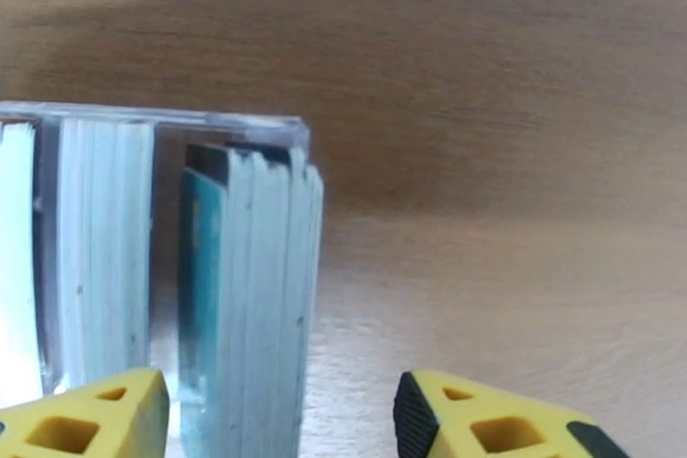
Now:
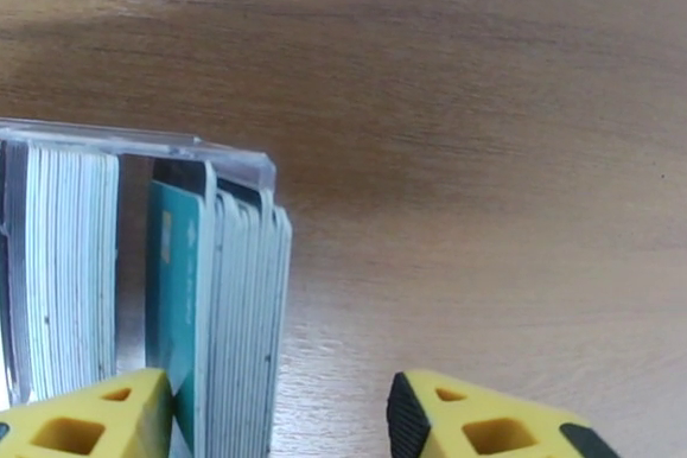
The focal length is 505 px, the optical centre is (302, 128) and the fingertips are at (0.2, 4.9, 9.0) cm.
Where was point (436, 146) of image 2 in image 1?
[471, 121]
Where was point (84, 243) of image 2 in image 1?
[118, 212]
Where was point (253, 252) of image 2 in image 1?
[283, 210]
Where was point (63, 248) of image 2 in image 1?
[97, 217]
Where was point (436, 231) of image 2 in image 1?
[473, 208]
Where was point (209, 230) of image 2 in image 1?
[238, 190]
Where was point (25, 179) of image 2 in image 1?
[60, 152]
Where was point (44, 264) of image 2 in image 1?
[77, 234]
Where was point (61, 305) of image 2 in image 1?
[94, 275]
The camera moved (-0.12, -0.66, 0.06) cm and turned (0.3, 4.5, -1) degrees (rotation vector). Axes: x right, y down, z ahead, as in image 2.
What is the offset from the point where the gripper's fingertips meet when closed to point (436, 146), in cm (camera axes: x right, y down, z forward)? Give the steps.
In image 1: (471, 121)
Lens distortion: small
Corrected for the turn = (471, 121) rotated by (-0.3, -4.5, 1) degrees = (428, 126)
Shift in y = 126 - 146 = -20 px
Pixels from centre = 126 - 128 = -2 px
Depth = (focal length * move down - pixels from centre * move ahead) / shift = (505 * (-0.66) - (-2) * 0.06) / (-20) = (-333.3 - (-0.12)) / (-20) = -333.18 / (-20) = 16.7 cm
Right of the camera = (x - centre x) * depth / focal length = (436 - 302) * 16.7 / 505 = 4.4 cm
Down from the camera = (y - centre y) * depth / focal length = (146 - 128) * 16.7 / 505 = 0.6 cm
Offset = (right, down, depth) - fingertips = (4.4, 0.6, 16.7) - (0.2, 4.9, 9.0) = (4.2, -4.3, 7.7) cm
Between the fingers? no
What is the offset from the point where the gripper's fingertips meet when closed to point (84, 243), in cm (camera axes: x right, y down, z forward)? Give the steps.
In image 1: (118, 212)
Lens distortion: too large to triangulate
Estimated depth: about 9.6 cm
Right of the camera: about -4.6 cm
Down from the camera: about 2.4 cm
Offset = (right, down, depth) - fingertips = (-4.6, 2.4, 9.6) - (0.2, 4.9, 9.0) = (-4.8, -2.5, 0.6) cm
Between the fingers? no
